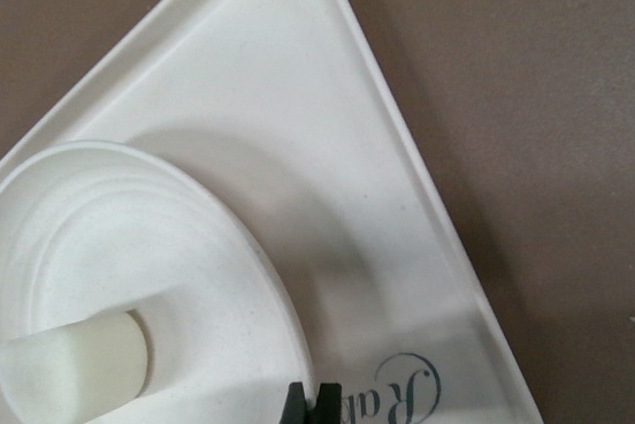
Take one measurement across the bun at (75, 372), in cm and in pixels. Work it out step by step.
Actual size ≈ 4.2 cm
Opposite edges: (62, 326), (90, 420)
Size in the image = √((90 − 62)² + (420 − 326)²) = 98 px
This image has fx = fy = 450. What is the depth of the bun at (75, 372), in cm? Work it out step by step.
Depth = focal length × actual size ÷ size in the image = 450 × 4.2 ÷ 98 = 19.3 cm
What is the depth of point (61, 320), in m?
0.229
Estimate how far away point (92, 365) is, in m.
0.189
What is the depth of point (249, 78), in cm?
17.2
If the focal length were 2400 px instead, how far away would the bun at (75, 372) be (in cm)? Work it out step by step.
Depth = focal length × actual size ÷ size in the image = 2400 × 4.2 ÷ 98 = 102.9 cm
